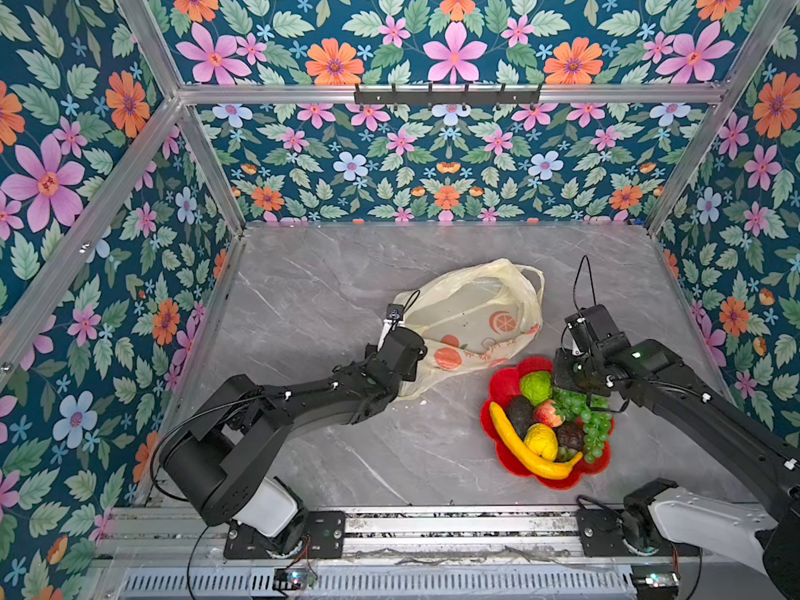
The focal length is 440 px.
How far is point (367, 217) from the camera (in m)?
1.257
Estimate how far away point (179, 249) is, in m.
1.016
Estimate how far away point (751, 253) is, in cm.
91.1
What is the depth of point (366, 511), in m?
0.787
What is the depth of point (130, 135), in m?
0.839
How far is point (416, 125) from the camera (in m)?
1.035
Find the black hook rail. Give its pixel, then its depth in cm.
(531, 99), 94.3 cm
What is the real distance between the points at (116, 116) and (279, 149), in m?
0.348
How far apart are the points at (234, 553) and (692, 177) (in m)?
1.279
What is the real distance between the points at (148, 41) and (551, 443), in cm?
108.8
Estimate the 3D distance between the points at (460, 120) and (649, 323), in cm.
65.6
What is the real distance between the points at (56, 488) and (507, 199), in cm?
110.2
